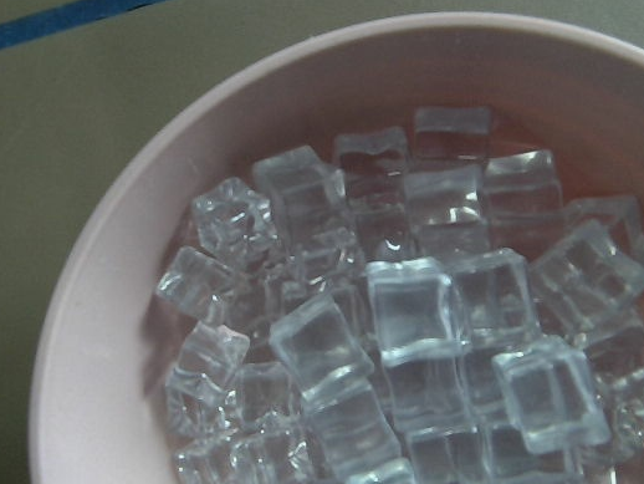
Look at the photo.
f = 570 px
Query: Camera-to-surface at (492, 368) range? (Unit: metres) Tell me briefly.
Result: 0.174 meters or so.
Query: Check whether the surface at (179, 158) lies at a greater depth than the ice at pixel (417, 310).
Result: no
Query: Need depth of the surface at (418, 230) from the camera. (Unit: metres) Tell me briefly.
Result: Close to 0.177 meters.
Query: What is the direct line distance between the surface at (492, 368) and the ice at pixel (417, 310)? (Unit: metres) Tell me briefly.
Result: Just about 0.029 meters.
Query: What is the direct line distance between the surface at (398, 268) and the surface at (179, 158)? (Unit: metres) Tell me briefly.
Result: About 0.071 meters, straight-line.
